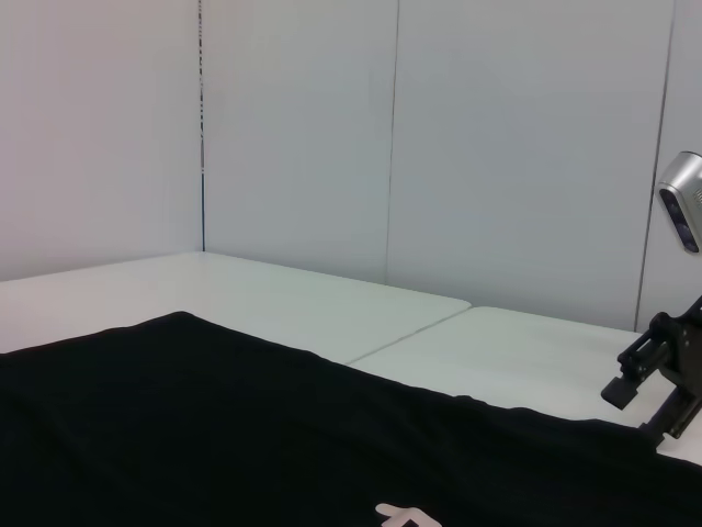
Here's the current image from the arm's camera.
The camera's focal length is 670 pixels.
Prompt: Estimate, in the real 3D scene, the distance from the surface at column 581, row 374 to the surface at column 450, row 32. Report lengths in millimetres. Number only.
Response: 535

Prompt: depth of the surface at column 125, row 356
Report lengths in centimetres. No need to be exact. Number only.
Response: 69

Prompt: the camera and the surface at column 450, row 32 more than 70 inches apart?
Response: No.

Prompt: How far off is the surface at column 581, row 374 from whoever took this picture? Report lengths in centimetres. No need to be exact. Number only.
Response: 70

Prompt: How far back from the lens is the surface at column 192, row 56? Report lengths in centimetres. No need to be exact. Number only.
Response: 119

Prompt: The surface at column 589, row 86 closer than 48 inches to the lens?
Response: Yes.

